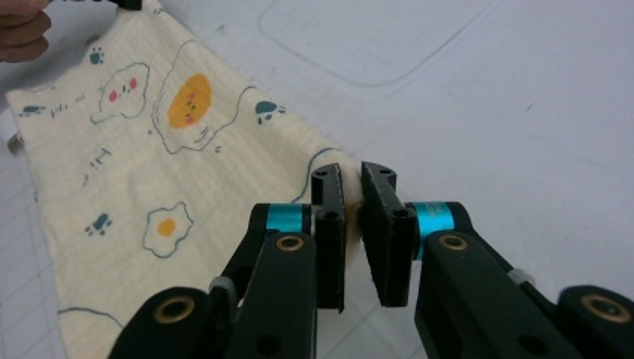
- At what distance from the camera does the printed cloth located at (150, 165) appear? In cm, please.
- 20.1 centimeters
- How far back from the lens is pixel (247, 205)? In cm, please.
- 16.1 centimeters
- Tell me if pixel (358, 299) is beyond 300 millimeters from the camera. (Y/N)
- N
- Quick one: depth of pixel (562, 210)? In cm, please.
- 12.0 centimeters
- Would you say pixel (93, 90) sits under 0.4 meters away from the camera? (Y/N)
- Y
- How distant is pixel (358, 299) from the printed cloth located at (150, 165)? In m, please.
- 0.152 meters
